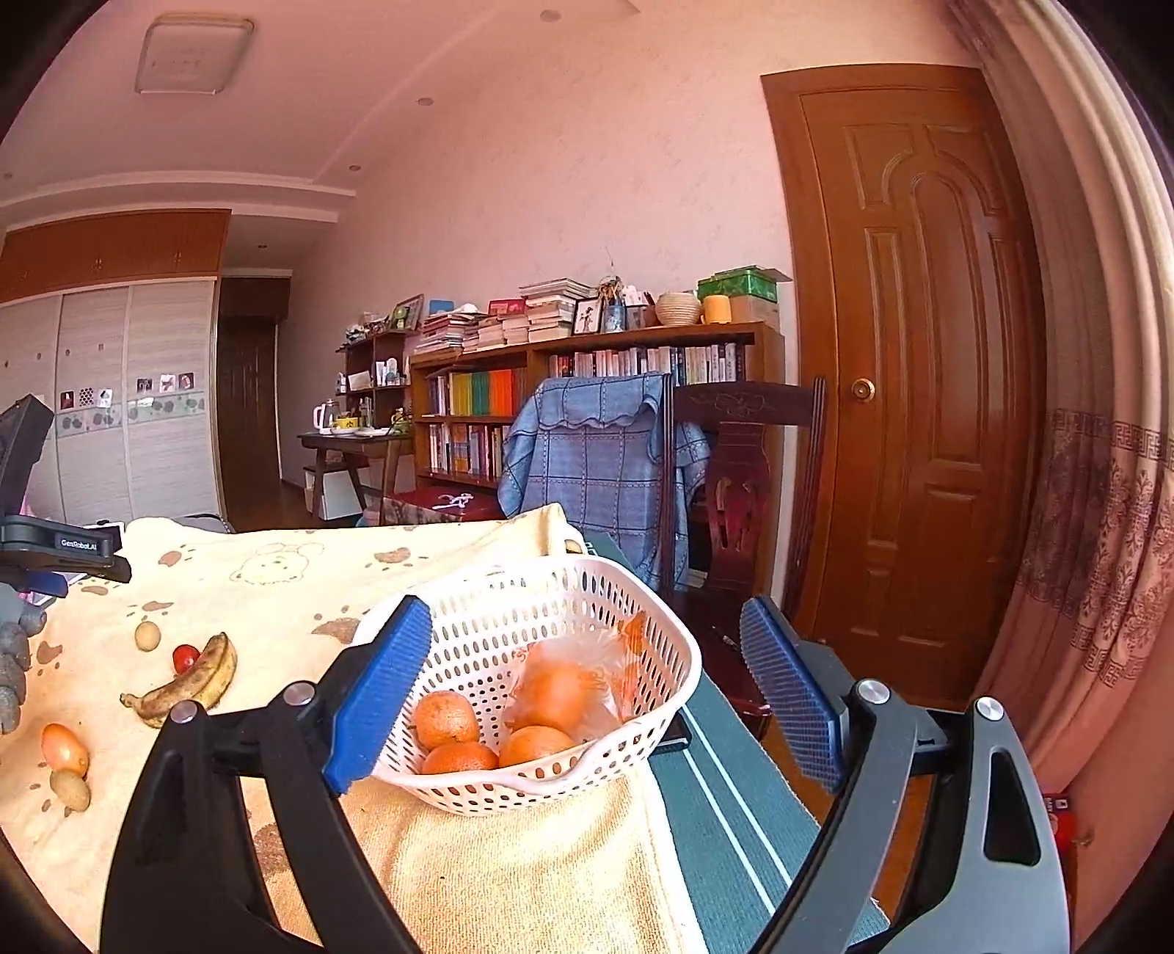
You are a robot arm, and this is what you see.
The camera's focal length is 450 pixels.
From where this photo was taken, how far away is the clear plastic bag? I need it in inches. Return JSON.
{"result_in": 8.4}
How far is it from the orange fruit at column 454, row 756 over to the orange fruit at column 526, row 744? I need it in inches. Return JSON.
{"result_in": 1.4}
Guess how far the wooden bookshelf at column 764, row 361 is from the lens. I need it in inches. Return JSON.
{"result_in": 44.2}
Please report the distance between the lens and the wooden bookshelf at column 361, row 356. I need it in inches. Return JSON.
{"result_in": 106.8}
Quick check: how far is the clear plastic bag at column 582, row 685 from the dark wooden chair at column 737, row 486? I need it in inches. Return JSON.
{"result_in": 35.5}
